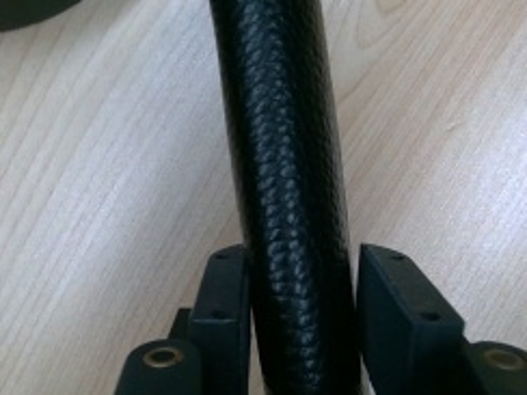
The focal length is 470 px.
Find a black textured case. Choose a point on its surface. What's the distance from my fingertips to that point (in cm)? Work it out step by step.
Where the fingertips would meet: at (299, 288), depth ≈ 11.4 cm
Black textured case: at (284, 132), depth ≈ 9.4 cm
Ahead = object depth − fingertip depth = 9.4 − 11.4 = -2.0 cm
Right of the fingertips ≈ -0.5 cm
Down from the fingertips ≈ -3.3 cm
Straight-line distance = √(ahead² + right² + down²) = √((-2.0)² + (-0.5)² + (-3.3)²) = 3.9 cm
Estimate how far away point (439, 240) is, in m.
0.17
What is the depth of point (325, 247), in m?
0.10
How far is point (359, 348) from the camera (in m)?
0.10
